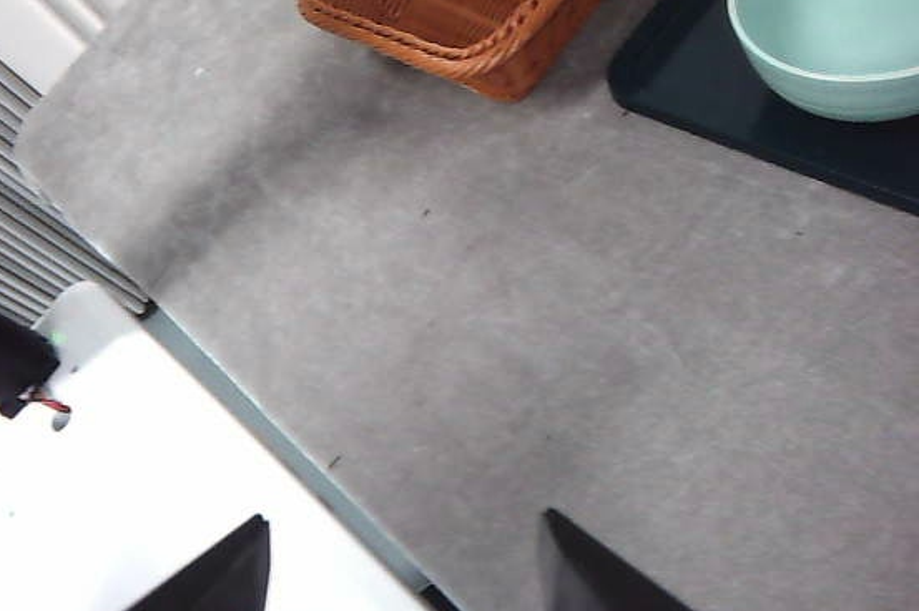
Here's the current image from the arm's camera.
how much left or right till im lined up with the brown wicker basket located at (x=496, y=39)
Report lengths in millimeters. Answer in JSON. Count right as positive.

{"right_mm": 49}

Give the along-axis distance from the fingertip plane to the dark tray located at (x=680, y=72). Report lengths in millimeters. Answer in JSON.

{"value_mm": 323}

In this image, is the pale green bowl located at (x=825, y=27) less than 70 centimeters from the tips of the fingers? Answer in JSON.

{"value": true}

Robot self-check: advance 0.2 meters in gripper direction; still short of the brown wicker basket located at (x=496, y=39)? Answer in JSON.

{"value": true}

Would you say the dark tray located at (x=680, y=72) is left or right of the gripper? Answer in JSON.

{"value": "right"}

